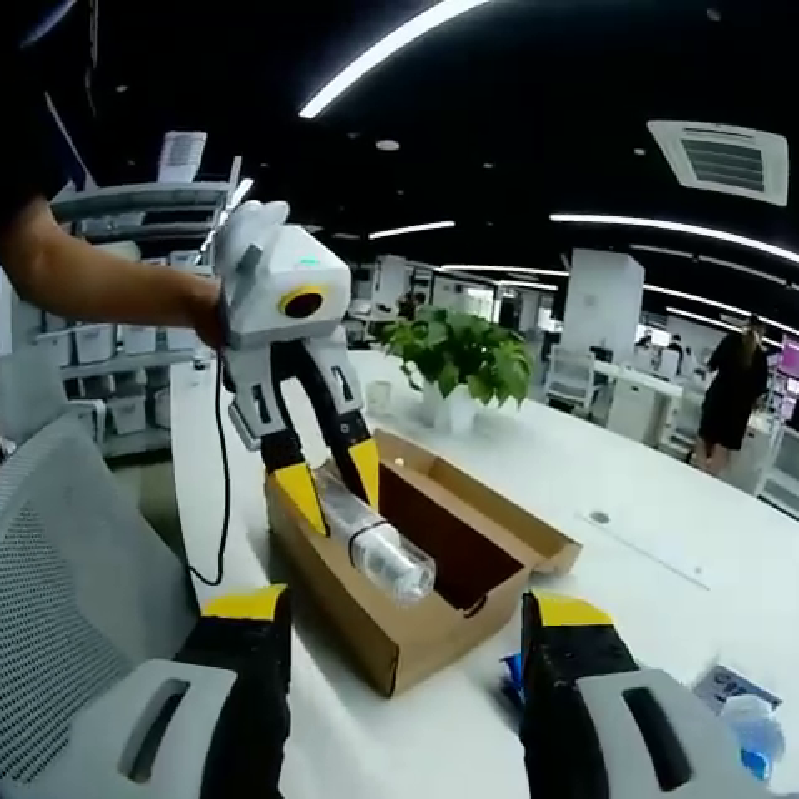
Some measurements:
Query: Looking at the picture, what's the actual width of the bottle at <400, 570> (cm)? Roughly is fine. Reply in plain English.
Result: The width of the bottle at <400, 570> is 3 centimeters.
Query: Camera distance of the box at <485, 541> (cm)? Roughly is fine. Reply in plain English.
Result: The depth of the box at <485, 541> is 34 centimeters.
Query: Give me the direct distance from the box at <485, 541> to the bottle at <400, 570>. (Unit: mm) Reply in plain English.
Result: Measured point to point, the box at <485, 541> and the bottle at <400, 570> are 198 millimeters apart.
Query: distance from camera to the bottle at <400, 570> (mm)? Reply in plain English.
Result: The bottle at <400, 570> sits 164 millimeters from the camera.
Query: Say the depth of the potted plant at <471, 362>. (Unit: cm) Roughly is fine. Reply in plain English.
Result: Relative to the camera, the potted plant at <471, 362> sits at a depth of 78 centimeters.
